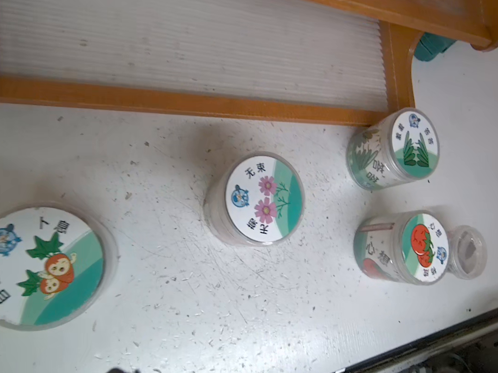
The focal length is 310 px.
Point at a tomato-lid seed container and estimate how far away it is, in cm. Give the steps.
Location: (400, 244)
Endpoints: (356, 258), (448, 243)
Size in the image = √((448 - 356)² + (258 - 243)²) = 93 px
Real size ≈ 11.0 cm
Depth = focal length · real size / size in the image = 310 · 11.0 / 93 = 36.7 cm
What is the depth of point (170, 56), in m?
0.35
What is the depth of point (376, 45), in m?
0.48
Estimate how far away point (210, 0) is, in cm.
37.2
